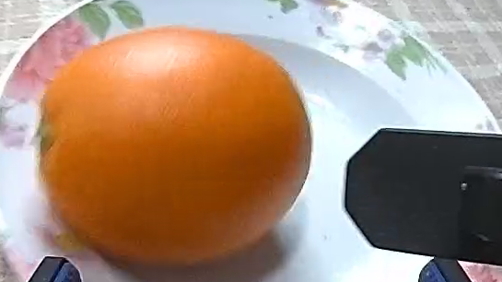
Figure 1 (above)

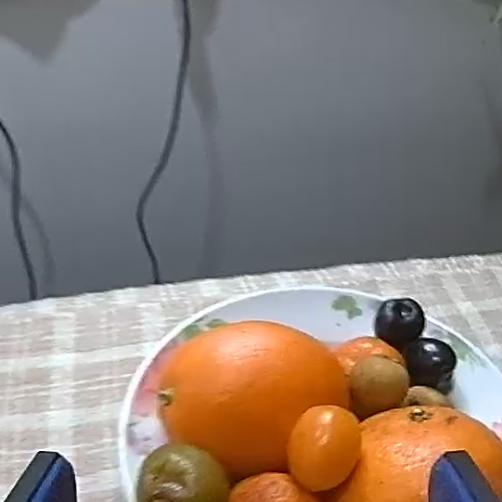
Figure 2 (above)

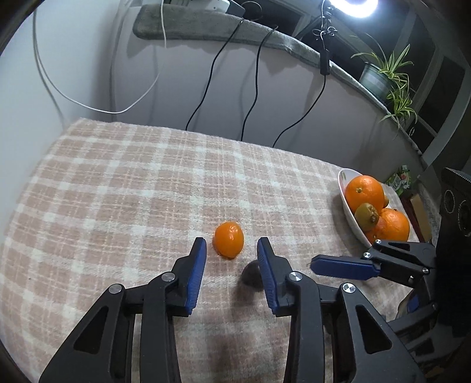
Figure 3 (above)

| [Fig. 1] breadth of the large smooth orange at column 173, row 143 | 7.1cm |
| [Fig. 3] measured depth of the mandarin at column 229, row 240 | 13.9cm |
